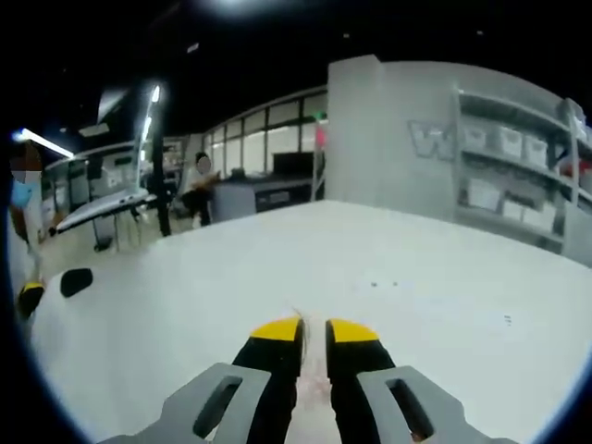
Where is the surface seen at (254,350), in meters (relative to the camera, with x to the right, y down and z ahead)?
(-0.023, 0.052, 0.070)

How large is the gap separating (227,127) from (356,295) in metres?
5.61

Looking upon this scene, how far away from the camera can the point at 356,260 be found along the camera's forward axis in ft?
1.19

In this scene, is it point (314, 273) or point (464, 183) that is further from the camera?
point (464, 183)

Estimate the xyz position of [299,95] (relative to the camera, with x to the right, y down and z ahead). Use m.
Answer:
(-0.198, -2.626, 3.212)

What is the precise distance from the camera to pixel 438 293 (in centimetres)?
24.7

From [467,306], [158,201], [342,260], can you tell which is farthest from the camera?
[158,201]

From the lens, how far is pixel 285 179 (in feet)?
7.69

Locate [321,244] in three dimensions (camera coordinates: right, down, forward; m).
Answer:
(0.027, 0.036, 0.436)

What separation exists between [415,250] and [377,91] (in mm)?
2560

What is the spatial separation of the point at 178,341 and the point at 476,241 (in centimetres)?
77.0

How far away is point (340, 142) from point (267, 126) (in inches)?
86.62

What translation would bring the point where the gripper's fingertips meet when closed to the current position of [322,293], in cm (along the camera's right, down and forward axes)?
(0.7, 3.5, 13.5)

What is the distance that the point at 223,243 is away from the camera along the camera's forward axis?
41.7 centimetres

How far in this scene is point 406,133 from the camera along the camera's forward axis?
2.06 meters

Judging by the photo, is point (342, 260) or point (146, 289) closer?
point (146, 289)

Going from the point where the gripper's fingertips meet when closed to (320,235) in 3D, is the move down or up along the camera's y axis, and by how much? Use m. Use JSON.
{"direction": "up", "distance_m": 0.038}

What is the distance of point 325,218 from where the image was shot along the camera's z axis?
0.67 m

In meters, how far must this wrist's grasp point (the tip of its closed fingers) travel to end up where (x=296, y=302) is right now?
0.13

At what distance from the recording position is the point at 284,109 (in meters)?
3.49

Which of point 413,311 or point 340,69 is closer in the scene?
point 413,311

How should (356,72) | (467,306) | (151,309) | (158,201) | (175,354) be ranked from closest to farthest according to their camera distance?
(175,354) → (151,309) → (467,306) → (158,201) → (356,72)

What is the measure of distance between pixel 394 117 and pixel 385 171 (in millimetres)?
751

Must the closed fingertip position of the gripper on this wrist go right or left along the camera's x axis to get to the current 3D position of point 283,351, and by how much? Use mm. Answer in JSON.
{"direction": "left", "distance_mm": 22}

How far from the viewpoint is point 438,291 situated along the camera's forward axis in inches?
9.89

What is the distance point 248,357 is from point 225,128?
5.76m

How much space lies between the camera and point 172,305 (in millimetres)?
201
